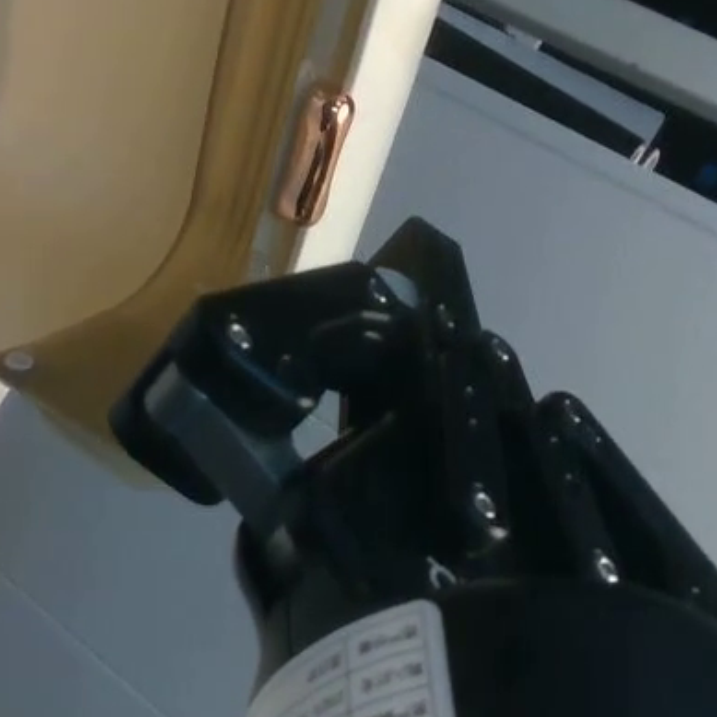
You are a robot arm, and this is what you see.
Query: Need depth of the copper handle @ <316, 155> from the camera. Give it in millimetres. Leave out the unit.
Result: 330
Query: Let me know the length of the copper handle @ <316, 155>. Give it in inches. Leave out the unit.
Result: 1.6
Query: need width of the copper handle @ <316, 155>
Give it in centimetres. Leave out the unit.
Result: 1.4
